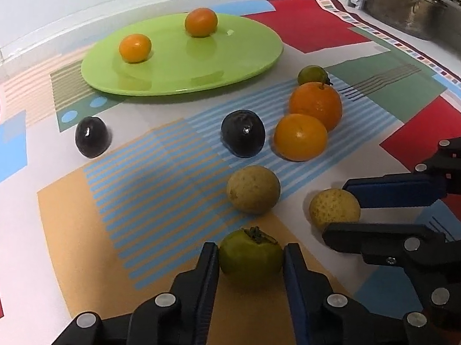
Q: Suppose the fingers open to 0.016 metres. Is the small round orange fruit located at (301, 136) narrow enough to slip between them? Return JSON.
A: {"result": false}
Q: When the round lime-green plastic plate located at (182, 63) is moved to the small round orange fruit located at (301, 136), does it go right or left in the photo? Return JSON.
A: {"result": "right"}
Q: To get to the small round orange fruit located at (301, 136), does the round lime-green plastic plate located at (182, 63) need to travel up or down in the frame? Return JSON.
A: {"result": "down"}
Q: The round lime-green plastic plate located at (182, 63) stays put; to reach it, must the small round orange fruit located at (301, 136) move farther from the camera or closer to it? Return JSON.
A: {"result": "farther"}
